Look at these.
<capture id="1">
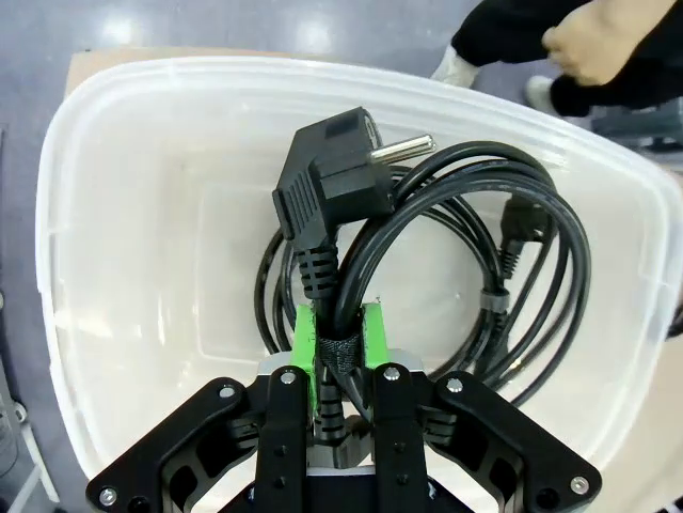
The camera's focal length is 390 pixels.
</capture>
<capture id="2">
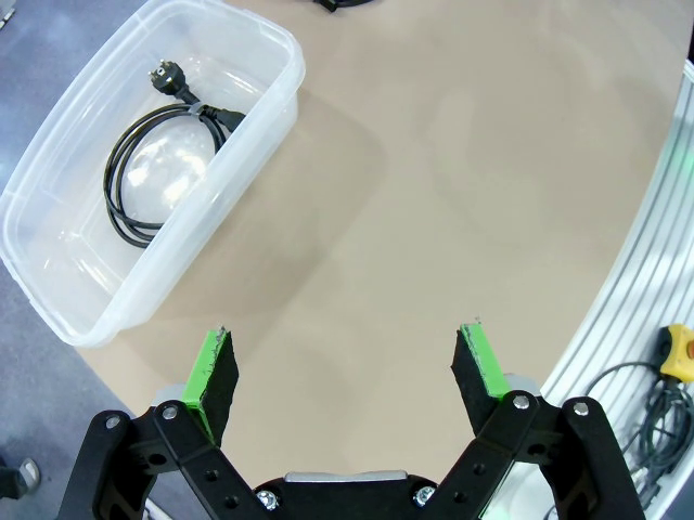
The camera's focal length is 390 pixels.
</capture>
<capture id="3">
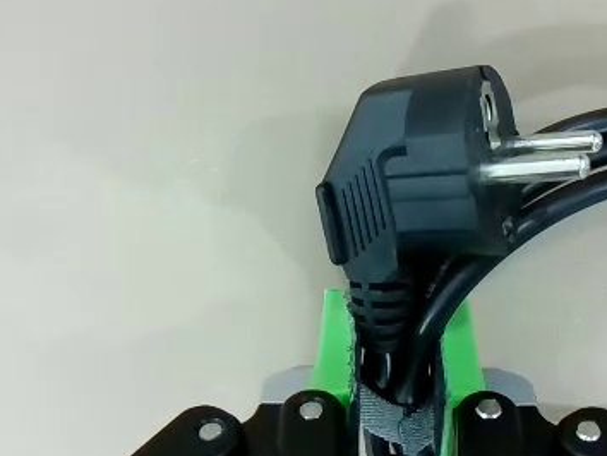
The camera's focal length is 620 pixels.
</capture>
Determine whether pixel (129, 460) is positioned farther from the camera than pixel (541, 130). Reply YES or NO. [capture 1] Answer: NO
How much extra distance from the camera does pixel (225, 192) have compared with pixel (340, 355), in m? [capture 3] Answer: 0.039
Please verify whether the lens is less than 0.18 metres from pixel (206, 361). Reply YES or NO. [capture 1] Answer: NO
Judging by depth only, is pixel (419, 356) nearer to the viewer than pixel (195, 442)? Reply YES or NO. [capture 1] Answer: NO
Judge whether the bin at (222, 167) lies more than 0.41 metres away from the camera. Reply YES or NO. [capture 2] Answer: NO
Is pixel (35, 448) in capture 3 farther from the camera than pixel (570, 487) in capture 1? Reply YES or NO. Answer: YES
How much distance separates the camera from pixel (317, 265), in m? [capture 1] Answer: 0.142
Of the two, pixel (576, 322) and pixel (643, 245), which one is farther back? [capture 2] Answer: pixel (643, 245)
